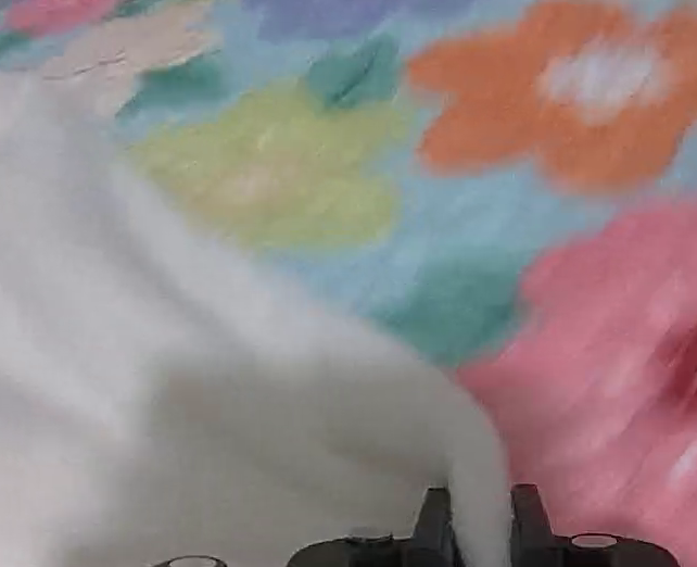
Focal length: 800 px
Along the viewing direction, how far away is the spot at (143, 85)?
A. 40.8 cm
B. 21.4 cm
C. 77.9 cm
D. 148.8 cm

A

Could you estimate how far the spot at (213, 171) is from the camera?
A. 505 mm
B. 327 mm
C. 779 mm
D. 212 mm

B

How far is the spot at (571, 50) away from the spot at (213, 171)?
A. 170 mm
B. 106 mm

A

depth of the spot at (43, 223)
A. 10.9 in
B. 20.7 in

A

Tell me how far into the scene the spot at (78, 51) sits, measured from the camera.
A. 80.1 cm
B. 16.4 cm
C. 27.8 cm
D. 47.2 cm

D

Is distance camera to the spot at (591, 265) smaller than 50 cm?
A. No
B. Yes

B

